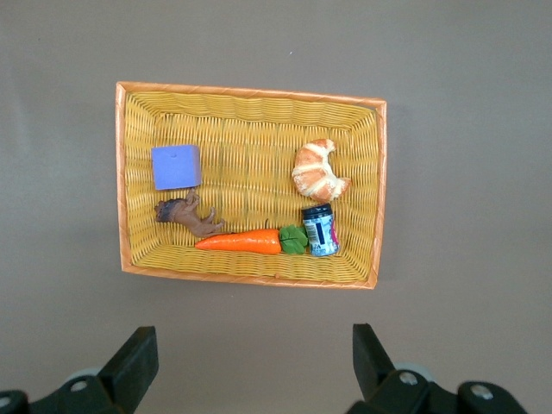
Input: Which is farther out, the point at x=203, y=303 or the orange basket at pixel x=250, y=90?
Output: The point at x=203, y=303
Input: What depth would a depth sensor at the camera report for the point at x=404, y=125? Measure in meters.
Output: About 0.543 m
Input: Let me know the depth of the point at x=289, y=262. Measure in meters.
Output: About 0.540 m
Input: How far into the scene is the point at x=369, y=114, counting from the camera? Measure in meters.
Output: About 0.494 m
